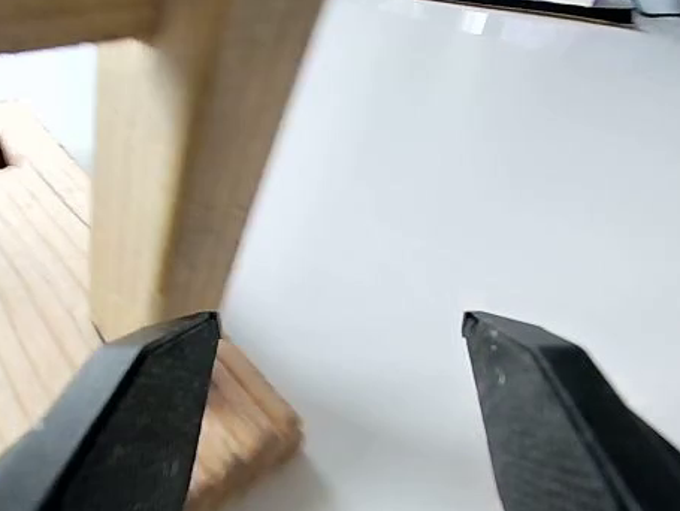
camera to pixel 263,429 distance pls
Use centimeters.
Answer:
Pixel 263,429 sits about 12.5 cm away.
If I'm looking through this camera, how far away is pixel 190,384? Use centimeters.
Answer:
I'd estimate 8.7 cm.
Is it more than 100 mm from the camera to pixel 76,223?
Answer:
yes
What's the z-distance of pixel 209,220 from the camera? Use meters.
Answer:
Around 0.105 m.
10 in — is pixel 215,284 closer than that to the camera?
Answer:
yes
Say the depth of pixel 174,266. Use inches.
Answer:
It's 4.3 in away.
